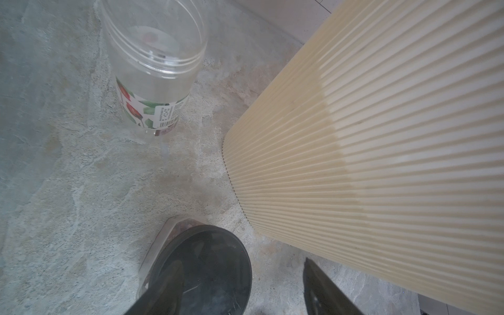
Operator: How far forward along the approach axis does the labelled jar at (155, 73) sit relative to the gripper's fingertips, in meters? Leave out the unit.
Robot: 0.068
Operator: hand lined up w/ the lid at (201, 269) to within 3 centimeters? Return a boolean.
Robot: False
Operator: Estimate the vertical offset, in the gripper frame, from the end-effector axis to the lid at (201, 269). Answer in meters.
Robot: 0.043 down
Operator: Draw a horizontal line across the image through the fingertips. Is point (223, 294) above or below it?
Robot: Below
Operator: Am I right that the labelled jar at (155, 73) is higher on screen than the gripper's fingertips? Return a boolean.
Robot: True
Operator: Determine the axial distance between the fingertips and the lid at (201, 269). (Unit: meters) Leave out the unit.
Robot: 0.027
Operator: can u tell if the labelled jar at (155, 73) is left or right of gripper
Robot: left
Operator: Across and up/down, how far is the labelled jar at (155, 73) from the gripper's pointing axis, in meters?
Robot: 0.059 left, 0.086 up
